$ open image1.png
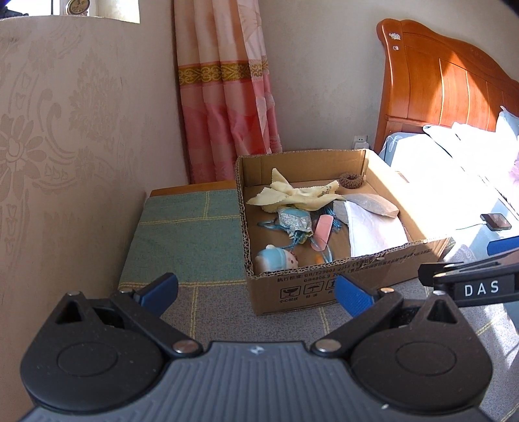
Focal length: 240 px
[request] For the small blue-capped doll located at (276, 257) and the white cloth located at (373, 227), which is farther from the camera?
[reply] The white cloth
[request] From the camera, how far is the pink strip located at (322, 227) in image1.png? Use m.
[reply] 0.324 m
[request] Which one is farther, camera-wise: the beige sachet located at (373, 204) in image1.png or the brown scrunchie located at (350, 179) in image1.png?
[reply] The brown scrunchie
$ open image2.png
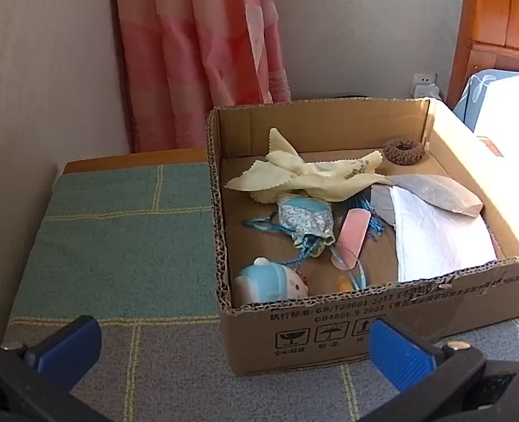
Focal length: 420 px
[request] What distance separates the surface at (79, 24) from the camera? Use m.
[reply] 0.517 m
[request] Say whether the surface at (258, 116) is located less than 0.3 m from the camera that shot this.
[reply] No
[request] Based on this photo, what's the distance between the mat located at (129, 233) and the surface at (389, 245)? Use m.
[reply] 0.228 m
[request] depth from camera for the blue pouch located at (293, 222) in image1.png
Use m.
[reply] 0.305 m
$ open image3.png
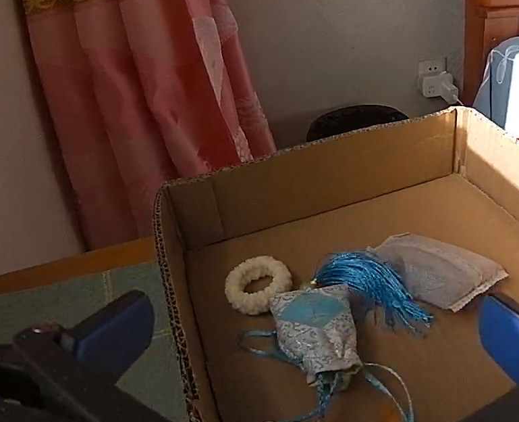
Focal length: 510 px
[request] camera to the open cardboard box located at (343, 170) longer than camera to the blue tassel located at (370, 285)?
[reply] Yes
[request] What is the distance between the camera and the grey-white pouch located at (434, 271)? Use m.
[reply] 0.276 m
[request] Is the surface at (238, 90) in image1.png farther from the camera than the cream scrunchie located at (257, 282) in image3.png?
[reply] Yes
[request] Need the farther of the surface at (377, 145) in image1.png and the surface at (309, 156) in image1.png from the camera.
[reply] The surface at (377, 145) in image1.png
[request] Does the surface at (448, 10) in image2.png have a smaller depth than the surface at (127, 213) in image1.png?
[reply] No
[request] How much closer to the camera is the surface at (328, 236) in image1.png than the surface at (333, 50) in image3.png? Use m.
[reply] 0.859 m
